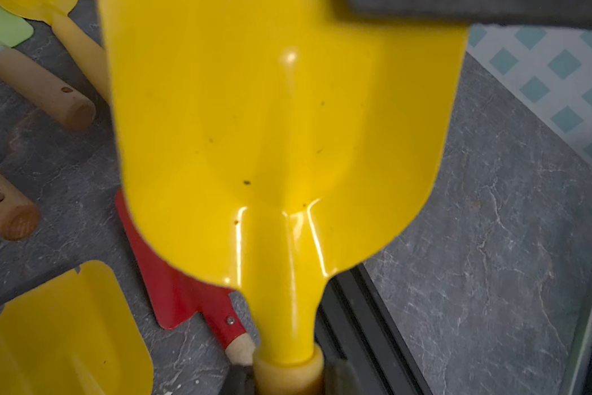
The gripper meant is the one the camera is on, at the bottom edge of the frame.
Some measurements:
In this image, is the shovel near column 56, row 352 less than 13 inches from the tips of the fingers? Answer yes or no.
yes
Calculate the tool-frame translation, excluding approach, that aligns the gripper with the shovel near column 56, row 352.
left: 4.7 inches, then down: 3.1 inches
